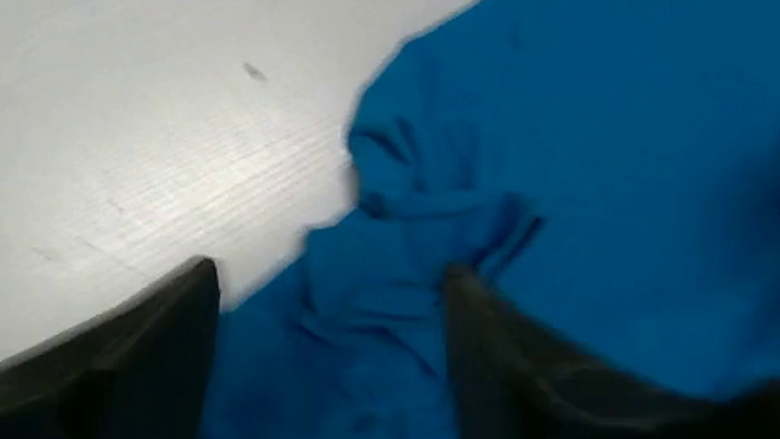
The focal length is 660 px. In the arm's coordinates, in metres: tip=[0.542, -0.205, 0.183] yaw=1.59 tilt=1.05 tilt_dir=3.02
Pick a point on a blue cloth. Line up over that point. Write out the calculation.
Blue cloth: pixel (639, 101)
Going straight down, the gripper lands at: (262, 286)
Gap right in the image ~ 0.202 m
Gap up in the image ~ 0.101 m
Image right, in the arm's axes = (cos(yaw), sin(yaw)) = (cos(1.59), sin(1.59)) = (-0.019, 1.000)
Image up, in the arm's axes = (-sin(yaw), cos(yaw)) = (-1.000, -0.019)
Move = gap right * image right + gap up * image up = 0.202 * (-0.019, 1.000) + 0.101 * (-1.000, -0.019) = (-0.105, 0.200) m
New position = tip + move = (0.542, -0.205) + (-0.105, 0.200) = (0.437, -0.005) m
Length of the move = sqrt((-0.105)**2 + 0.200**2) = 0.226 m
Lined up to begin with (within 0.02 m)? 0.226 >= 0.02, so no
